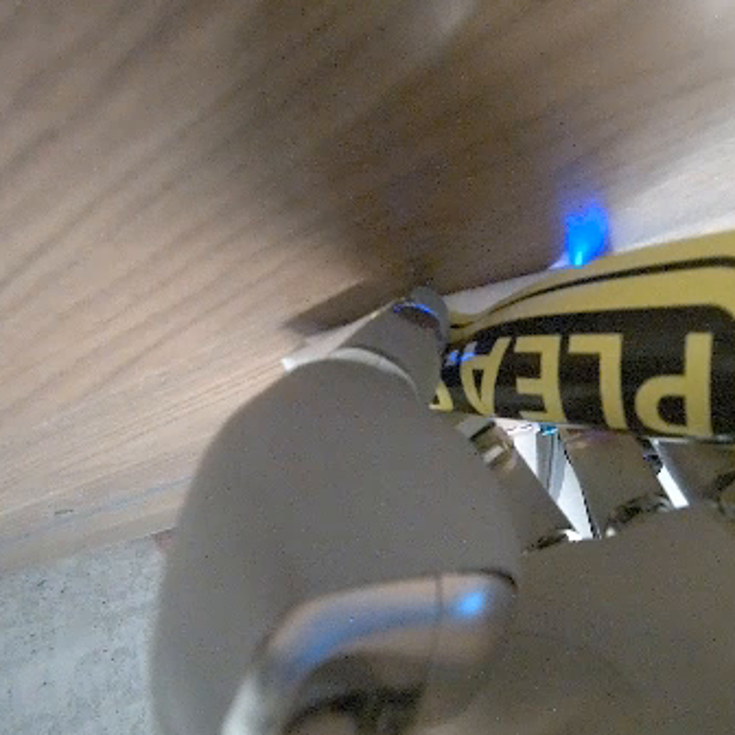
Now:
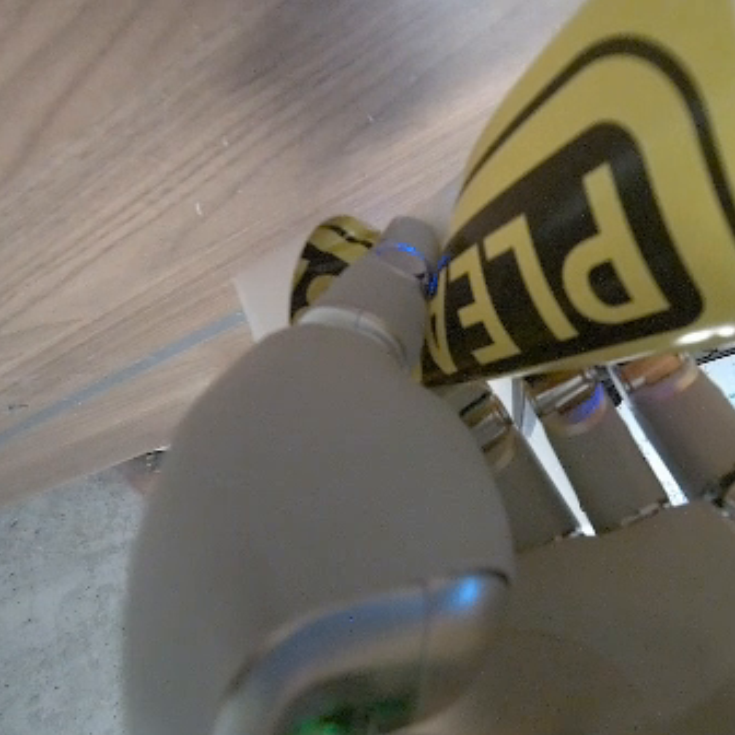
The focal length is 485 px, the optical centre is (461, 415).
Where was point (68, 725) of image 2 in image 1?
out of view
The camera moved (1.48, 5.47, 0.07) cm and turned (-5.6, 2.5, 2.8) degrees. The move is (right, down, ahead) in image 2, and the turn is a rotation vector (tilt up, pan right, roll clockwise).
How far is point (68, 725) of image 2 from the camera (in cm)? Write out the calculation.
In image 1: out of view, so can't triangulate
Estimated depth ≈ 88.4 cm
